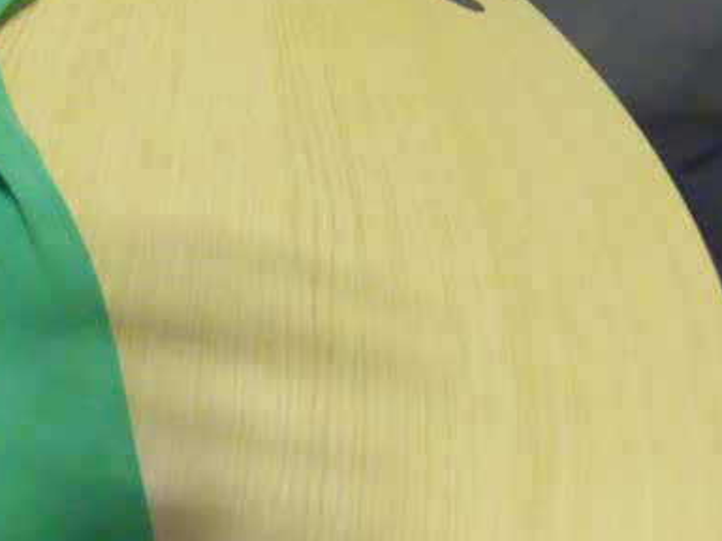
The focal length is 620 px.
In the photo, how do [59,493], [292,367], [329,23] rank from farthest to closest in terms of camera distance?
1. [329,23]
2. [292,367]
3. [59,493]

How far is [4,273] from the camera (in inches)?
5.66

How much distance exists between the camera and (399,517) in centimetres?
16.1

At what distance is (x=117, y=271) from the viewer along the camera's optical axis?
0.534ft

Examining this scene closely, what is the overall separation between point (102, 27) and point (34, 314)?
176 mm

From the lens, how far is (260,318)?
0.574 ft

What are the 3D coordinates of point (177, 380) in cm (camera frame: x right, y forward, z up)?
(-4.8, 15.1, -3.3)

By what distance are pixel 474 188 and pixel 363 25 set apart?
146mm

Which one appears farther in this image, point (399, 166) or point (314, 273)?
point (399, 166)

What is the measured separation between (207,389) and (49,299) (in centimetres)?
5.1

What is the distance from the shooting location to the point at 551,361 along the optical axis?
22.9 centimetres

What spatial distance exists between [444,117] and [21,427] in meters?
0.256

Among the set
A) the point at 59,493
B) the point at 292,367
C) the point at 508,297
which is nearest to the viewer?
the point at 59,493

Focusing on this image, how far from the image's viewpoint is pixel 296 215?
0.679 ft

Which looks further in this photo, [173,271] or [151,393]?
[173,271]

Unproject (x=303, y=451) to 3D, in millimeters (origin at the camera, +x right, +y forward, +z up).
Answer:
(-14, 157, -55)

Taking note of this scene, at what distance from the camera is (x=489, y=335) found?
0.218 metres

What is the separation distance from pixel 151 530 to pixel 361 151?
0.182m

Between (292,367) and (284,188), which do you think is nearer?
(292,367)

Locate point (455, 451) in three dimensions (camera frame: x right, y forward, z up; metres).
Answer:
(0.033, 0.183, -0.059)

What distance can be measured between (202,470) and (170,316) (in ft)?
0.163

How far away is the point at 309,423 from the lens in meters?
0.163

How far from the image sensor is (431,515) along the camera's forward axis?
0.166m
